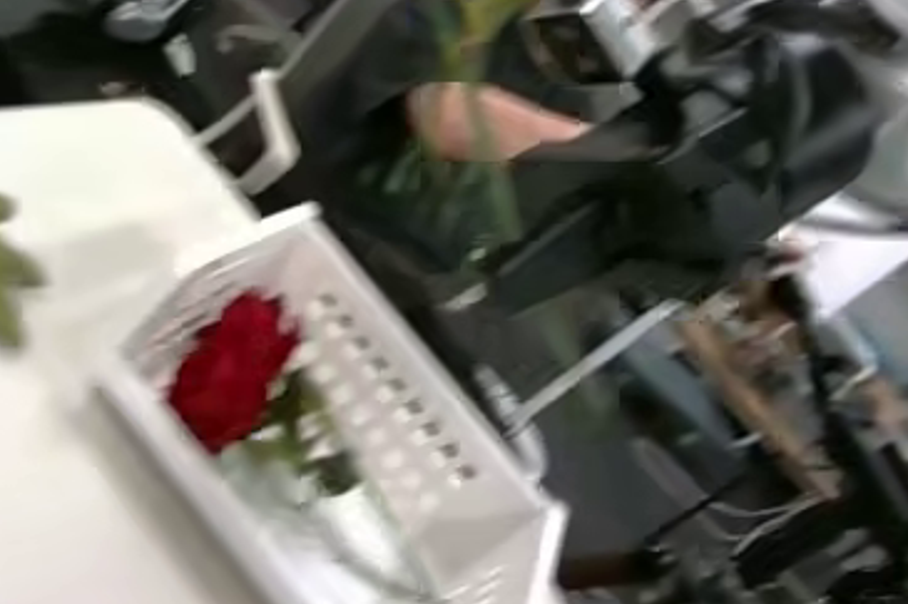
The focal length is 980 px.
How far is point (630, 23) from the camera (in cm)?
39.9
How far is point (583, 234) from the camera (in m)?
0.411
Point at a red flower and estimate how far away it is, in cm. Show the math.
Pixel: (230, 374)
Edge pixels: (190, 351), (269, 388)
Apparent size = sqrt((269 - 190)**2 + (388 - 351)**2) = 87 px
True size ~ 6.7 cm
Distance from the camera = focal length * true size / apparent size = 980 * 6.7 / 87 = 75.5 cm
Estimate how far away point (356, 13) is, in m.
1.528
